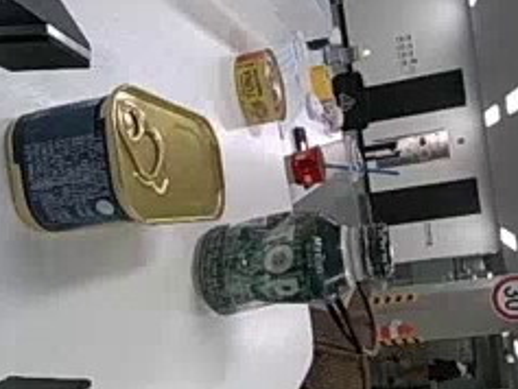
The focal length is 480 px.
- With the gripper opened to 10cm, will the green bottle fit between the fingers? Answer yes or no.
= Yes.
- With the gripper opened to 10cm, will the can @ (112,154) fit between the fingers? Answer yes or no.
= Yes.
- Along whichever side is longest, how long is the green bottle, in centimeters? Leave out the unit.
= 13
